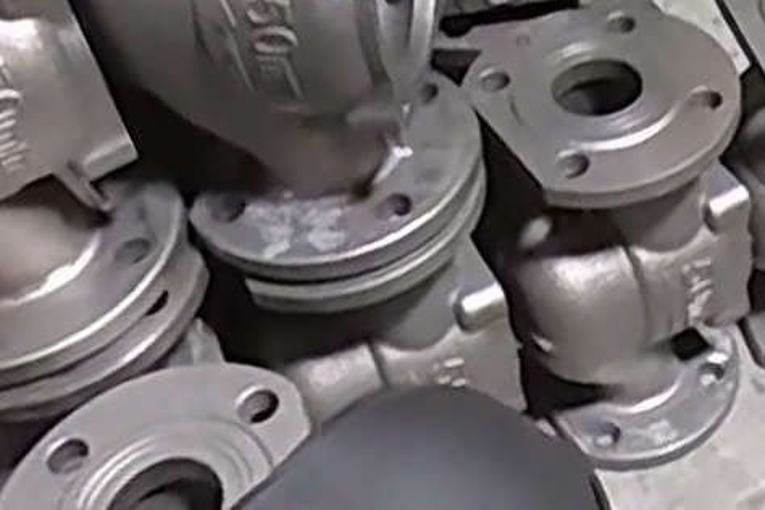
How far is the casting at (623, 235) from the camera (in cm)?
79.7
